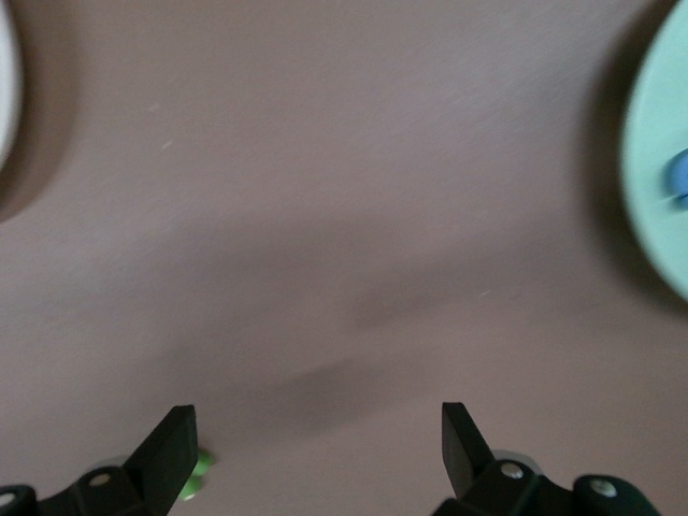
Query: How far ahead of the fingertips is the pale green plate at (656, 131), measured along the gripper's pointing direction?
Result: I'd say 59 mm.
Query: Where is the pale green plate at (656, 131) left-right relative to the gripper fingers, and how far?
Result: Approximately 169 mm right.
